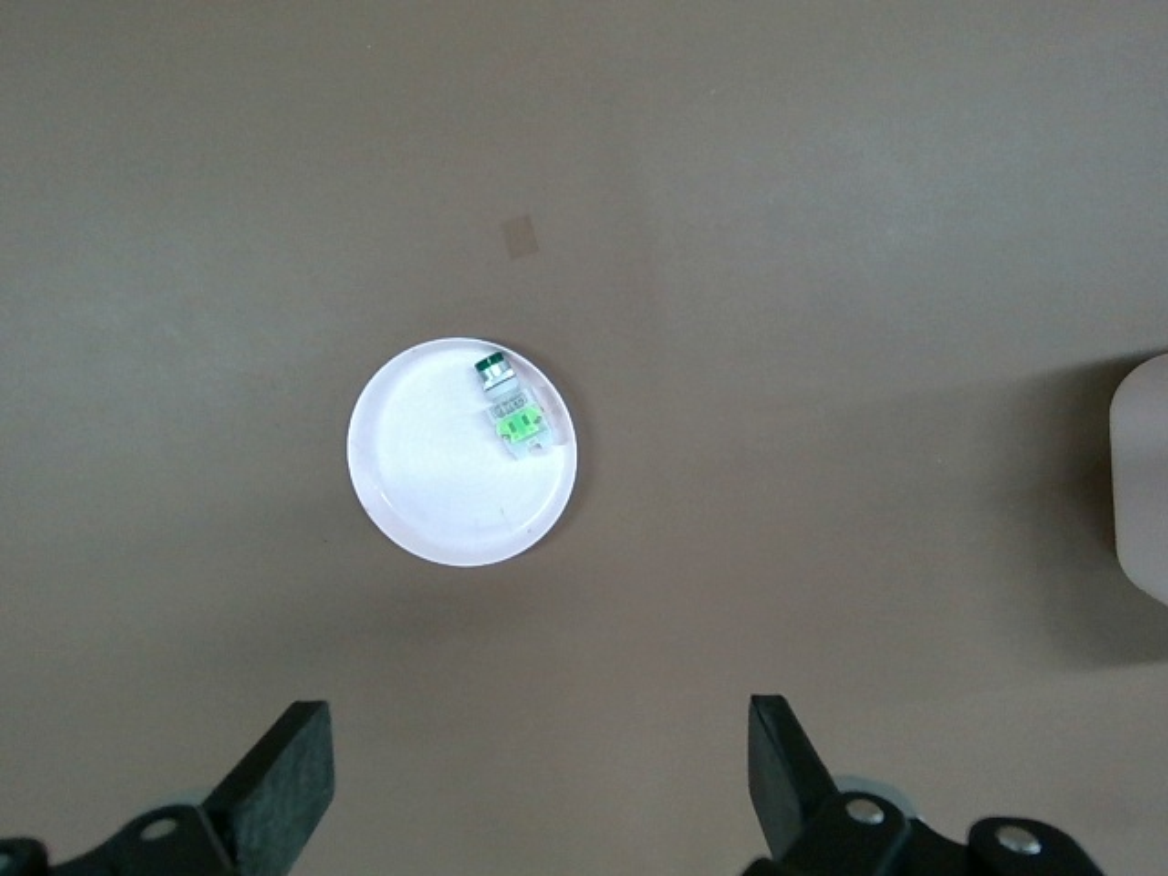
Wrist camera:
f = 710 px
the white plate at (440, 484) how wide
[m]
0.183 meters.
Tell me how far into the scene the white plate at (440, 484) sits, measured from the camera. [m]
0.584 meters.
